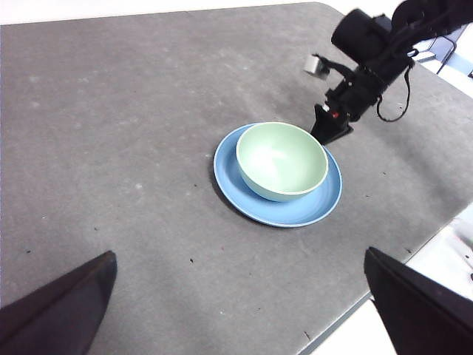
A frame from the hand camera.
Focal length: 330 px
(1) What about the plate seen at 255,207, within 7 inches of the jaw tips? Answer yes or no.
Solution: No.
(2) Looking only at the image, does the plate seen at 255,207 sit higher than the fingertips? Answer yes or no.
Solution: Yes.
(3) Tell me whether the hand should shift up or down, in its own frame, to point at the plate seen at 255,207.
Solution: Go down.
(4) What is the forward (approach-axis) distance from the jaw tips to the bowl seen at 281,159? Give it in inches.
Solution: Around 16.5 inches to go.
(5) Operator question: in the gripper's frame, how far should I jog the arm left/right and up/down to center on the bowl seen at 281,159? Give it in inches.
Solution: You'd move 2.5 inches to the right and 3.6 inches down.
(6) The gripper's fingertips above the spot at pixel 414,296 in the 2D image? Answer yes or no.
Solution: Yes.
